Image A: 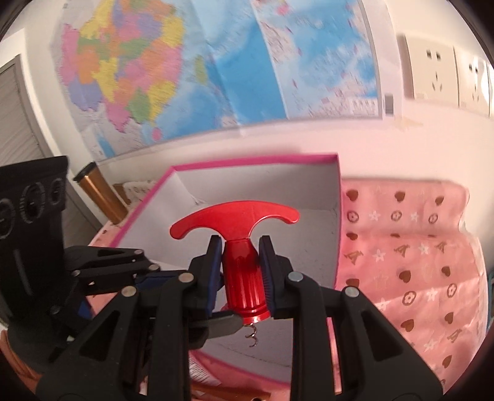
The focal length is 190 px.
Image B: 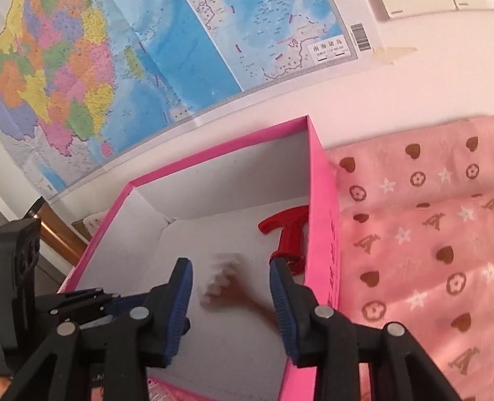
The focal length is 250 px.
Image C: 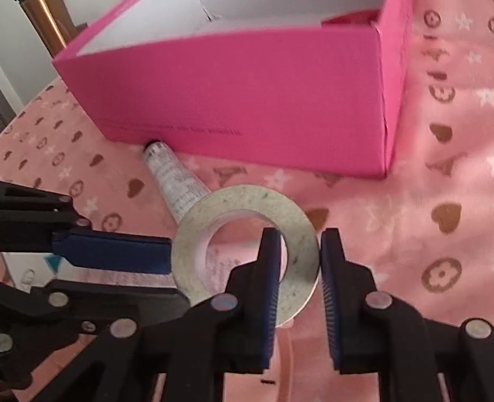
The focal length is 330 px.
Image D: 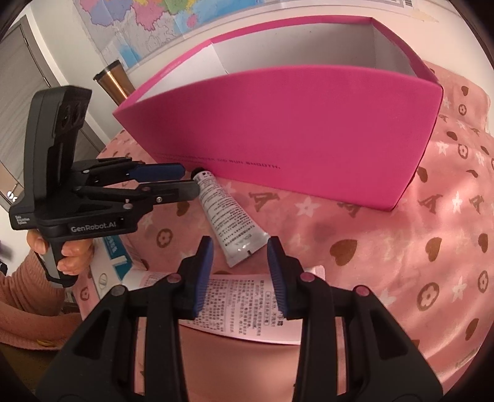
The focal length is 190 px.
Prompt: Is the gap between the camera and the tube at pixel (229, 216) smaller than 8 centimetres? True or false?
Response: false

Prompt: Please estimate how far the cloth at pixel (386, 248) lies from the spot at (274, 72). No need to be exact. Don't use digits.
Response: twelve centimetres

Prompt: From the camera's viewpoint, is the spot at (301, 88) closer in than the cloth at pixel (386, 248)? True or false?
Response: true

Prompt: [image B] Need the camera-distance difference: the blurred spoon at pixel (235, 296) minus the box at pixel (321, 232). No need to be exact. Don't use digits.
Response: ten centimetres

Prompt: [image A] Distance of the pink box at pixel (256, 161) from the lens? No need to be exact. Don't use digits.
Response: twenty-six centimetres

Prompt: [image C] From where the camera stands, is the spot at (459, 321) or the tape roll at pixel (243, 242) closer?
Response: the spot at (459, 321)

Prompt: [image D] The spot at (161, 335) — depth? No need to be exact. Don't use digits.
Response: five centimetres

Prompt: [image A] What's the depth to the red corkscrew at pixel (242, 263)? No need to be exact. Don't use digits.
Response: eleven centimetres

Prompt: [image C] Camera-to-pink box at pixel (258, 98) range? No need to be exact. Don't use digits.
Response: eighteen centimetres

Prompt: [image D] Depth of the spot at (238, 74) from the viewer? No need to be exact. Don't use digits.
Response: eight centimetres

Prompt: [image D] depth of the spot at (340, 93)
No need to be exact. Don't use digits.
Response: seven centimetres

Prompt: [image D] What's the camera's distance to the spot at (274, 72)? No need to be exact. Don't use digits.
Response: seven centimetres

